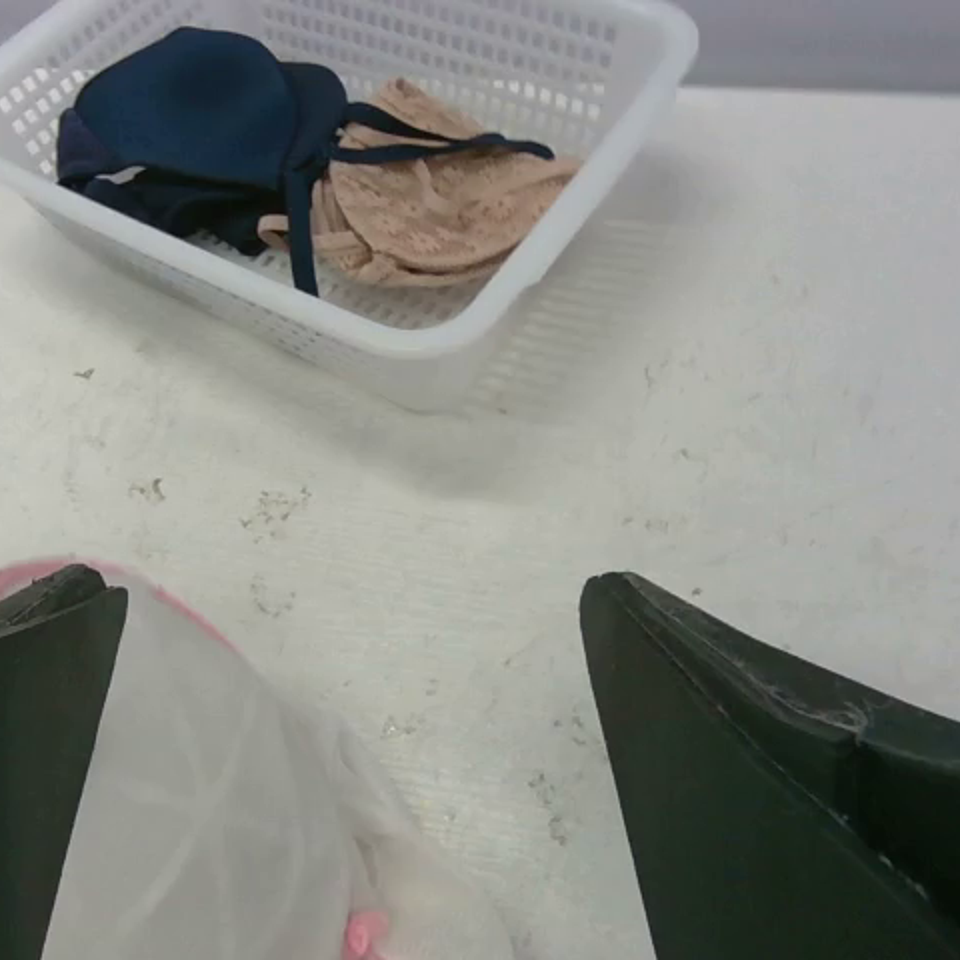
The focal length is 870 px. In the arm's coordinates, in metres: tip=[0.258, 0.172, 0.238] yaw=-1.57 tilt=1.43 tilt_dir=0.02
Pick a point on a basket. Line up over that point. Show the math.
Basket: at (557, 69)
Spot straight below the gripper: (430, 831)
Offset right in the image ~ 0.092 m
Offset up in the image ~ 0.389 m
Image right, in the arm's axes = (cos(yaw), sin(yaw)) = (cos(-1.57), sin(-1.57)) = (0.001, -1.000)
Image up, in the arm's axes = (-sin(yaw), cos(yaw)) = (1.000, 0.001)
Move = offset right * image right + offset up * image up = 0.092 * (0.001, -1.000) + 0.389 * (1.000, 0.001) = (0.389, -0.092) m
New position = tip + move = (0.258, 0.172) + (0.389, -0.092) = (0.647, 0.080) m
Length of the move = sqrt(0.389**2 + (-0.092)**2) = 0.400 m
Lined up to begin with (within 0.02 m)? 0.400 >= 0.02, so no
